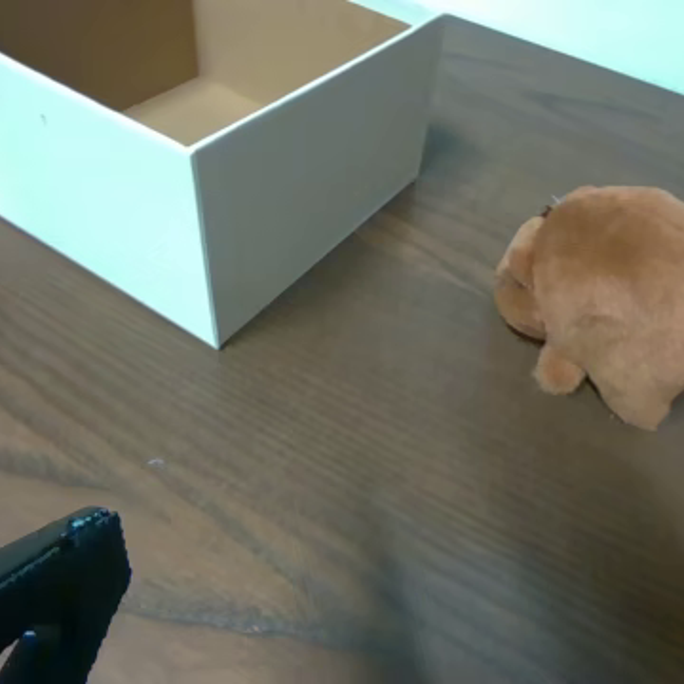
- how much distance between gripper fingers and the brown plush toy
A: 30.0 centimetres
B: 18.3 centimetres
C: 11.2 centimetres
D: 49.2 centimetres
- B
